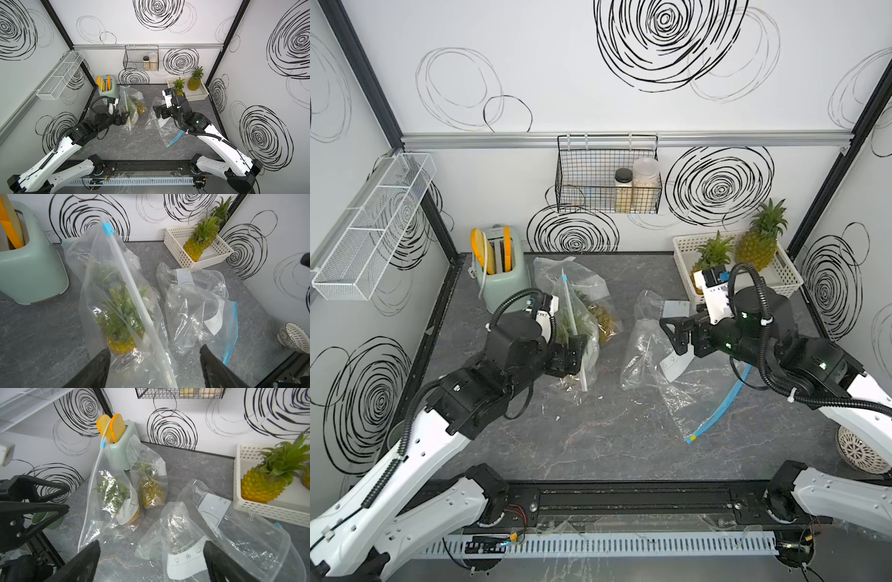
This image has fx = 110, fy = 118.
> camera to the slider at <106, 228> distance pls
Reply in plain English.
It's 13.1 centimeters away.
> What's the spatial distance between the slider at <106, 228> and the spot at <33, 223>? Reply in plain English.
It comes to 30.7 centimeters.
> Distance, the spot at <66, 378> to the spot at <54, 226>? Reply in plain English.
My estimate is 51.3 centimeters.
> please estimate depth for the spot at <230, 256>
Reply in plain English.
73.3 centimeters, roughly.
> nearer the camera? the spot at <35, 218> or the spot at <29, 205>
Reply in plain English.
Going with the spot at <35, 218>.
